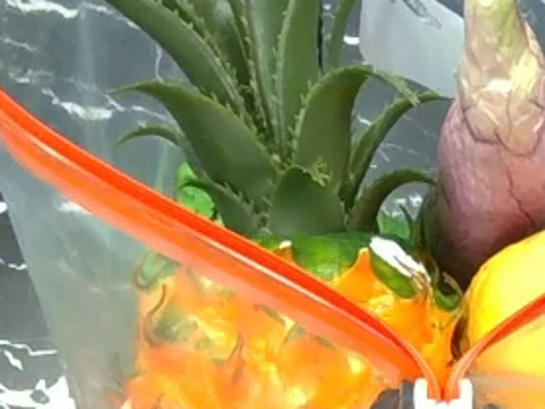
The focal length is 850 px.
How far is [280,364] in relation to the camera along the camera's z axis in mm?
157

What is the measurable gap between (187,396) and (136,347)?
0.046 ft

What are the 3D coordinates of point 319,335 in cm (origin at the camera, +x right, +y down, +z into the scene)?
(0.8, 2.2, 14.5)

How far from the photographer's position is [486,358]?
135 mm

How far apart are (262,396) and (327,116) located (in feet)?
0.254

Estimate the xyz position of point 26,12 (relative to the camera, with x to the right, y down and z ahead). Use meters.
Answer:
(-0.051, -0.041, 0.205)

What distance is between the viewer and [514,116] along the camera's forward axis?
0.598 feet

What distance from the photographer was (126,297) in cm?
17.2

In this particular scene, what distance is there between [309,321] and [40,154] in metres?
0.055

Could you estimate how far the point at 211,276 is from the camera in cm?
15.1

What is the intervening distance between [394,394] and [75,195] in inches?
2.63

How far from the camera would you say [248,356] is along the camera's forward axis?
161mm

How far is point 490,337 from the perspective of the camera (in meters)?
0.136

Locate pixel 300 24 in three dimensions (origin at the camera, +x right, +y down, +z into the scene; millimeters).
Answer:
(8, -44, 222)

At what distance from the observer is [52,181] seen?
163 mm

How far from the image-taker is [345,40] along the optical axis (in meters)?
0.239
